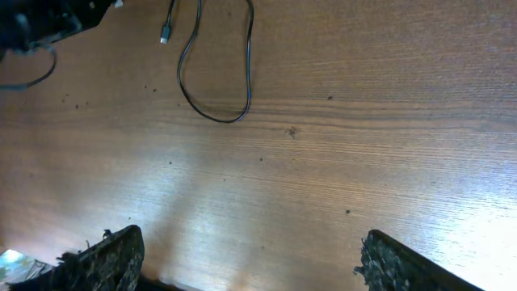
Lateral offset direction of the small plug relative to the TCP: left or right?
left
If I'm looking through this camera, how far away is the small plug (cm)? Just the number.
33.4
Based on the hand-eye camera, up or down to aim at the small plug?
up
